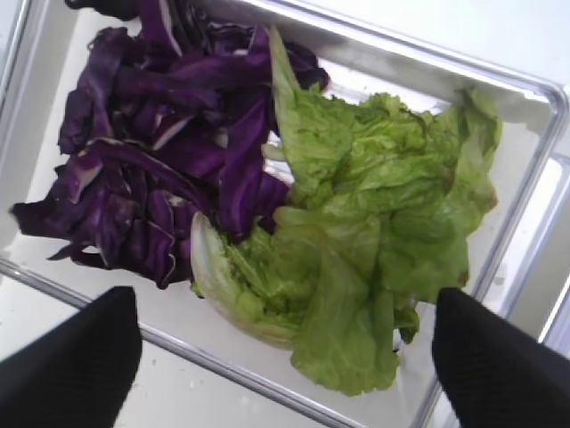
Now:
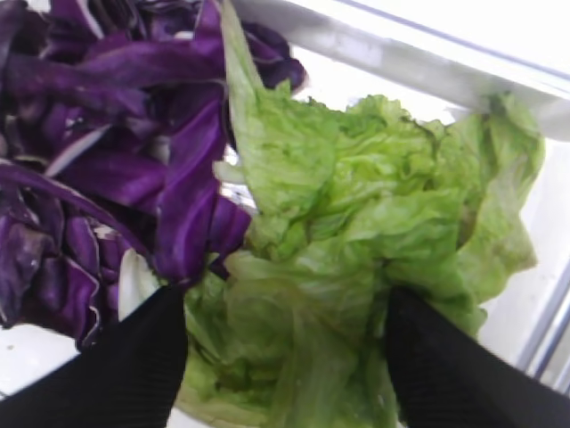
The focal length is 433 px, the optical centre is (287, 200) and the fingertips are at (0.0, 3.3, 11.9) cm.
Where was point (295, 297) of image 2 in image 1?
[323, 239]
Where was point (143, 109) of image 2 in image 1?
[216, 103]
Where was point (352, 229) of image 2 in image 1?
[363, 182]
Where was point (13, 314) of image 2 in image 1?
[112, 260]
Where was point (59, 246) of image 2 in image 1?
[143, 211]
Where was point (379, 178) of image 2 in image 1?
[384, 151]
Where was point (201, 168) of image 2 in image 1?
[252, 150]
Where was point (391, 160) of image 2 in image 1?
[392, 139]
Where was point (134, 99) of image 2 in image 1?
[209, 97]
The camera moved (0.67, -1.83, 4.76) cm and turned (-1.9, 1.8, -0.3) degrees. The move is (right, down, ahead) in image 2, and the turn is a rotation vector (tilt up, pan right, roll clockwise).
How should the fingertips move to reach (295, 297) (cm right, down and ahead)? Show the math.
Match in image 1: (323, 239)
Lens distortion: small
Corrected for the turn = (323, 239) rotated by (1.9, -1.8, 0.3) degrees = (309, 225)
Shift in y = 225 − 297 = -72 px
Pixels from centre = 225 − 200 = 25 px
Depth = (focal length × move down − pixels from centre × move ahead) ÷ shift = (433 × (-1.83) − 25 × 4.76) ÷ (-72) = (-792.39 − 119) ÷ (-72) = -911.39 ÷ (-72) = 12.7 cm
Right of the camera = (x − centre x) × depth ÷ focal length = (295 − 287) × 12.7 ÷ 433 = 0.2 cm
Down from the camera = (y − centre y) × depth ÷ focal length = (297 − 200) × 12.7 ÷ 433 = 2.8 cm
From the fingertips = (right, down, depth) − fingertips = (0.2, 2.8, 12.7) − (0.0, 3.3, 11.9) = (0.2, -0.5, 0.8) cm
Would closing now pinch that exact spot? maybe
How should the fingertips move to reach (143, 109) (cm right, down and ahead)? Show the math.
Match in image 1: (216, 103)
Lens distortion: small
Corrected for the turn = (216, 103) rotated by (1.9, -1.8, 0.3) degrees = (202, 87)
Shift in x = 202 − 143 = 59 px
Pixels from centre = 202 − 287 = -85 px
Depth = (focal length × move right − pixels from centre × move ahead) ÷ shift = (433 × 0.67 − (-85) × 4.76) ÷ 59 = (290.11 − (-404.6)) ÷ 59 = 694.71 ÷ 59 = 11.8 cm
Right of the camera = (x − centre x) × depth ÷ focal length = (143 − 287) × 11.8 ÷ 433 = -3.9 cm
Down from the camera = (y − centre y) × depth ÷ focal length = (109 − 200) × 11.8 ÷ 433 = -2.5 cm
From the fingertips = (right, down, depth) − fingertips = (-3.9, -2.5, 11.8) − (0.0, 3.3, 11.9) = (-3.9, -5.8, -0.1) cm
Would closing now pinch that exact spot? no
